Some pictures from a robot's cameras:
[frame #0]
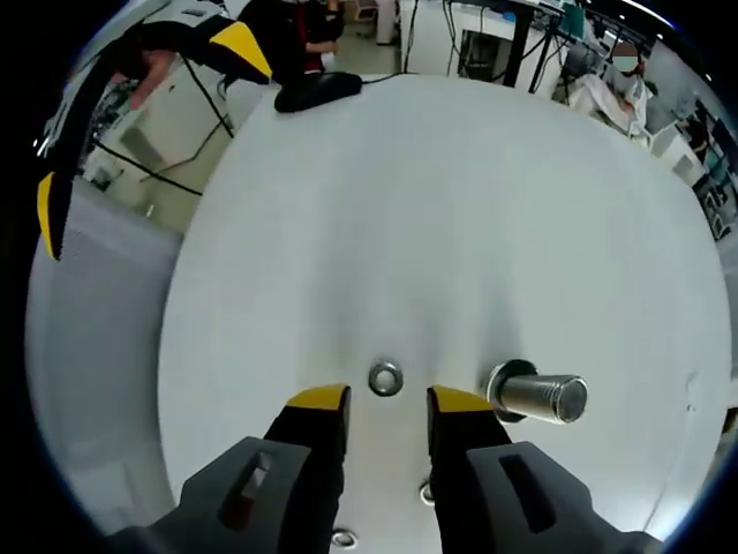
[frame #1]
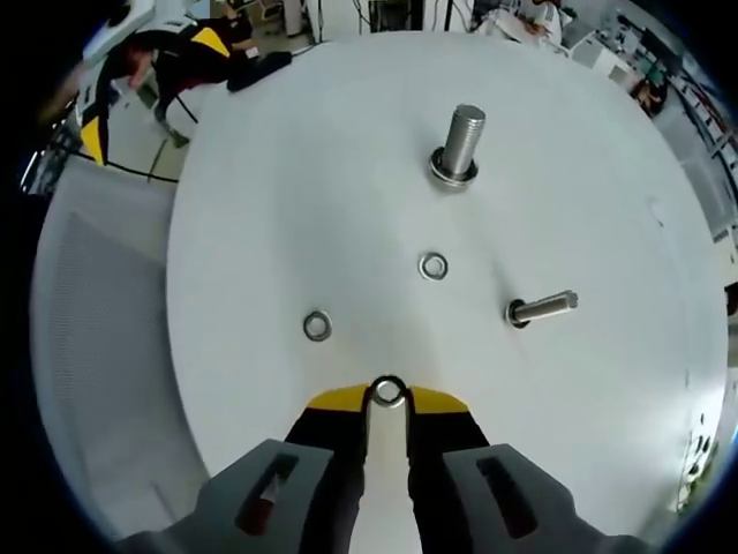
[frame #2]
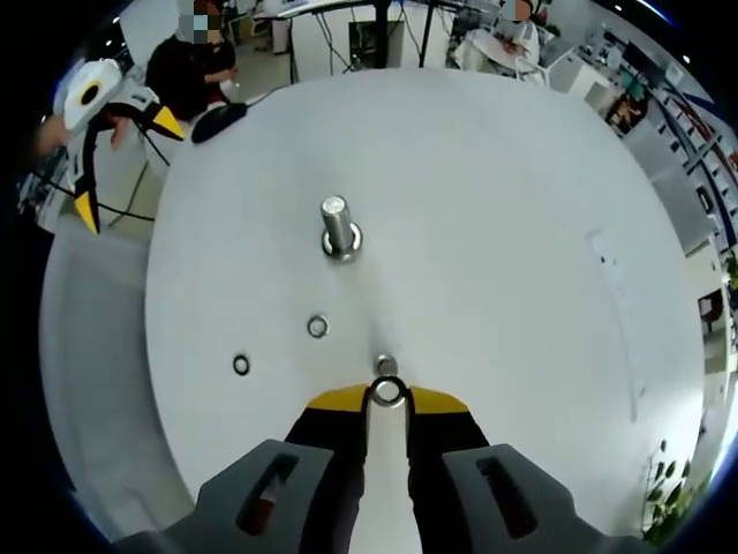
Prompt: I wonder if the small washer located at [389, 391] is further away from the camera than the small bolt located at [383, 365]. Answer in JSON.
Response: {"value": false}

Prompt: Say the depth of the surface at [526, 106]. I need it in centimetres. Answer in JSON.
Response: {"value_cm": 34.2}

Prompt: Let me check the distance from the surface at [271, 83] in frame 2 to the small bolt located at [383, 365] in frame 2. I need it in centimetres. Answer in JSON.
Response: {"value_cm": 207.6}

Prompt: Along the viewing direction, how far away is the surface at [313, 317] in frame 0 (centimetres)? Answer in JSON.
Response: {"value_cm": 14.3}

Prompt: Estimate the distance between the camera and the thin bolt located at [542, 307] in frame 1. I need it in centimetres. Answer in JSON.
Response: {"value_cm": 10.9}

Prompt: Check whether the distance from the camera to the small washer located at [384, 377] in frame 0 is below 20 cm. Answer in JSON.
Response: {"value": true}

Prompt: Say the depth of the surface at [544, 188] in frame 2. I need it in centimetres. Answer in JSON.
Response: {"value_cm": 26.1}

